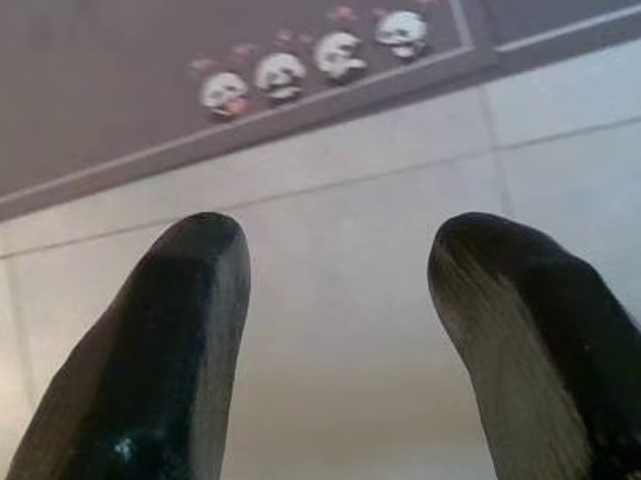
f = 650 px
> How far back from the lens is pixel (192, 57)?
approx. 67.0 centimetres
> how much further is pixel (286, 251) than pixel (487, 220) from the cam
approx. 56.3 centimetres
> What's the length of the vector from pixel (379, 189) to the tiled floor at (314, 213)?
approx. 7.0 centimetres
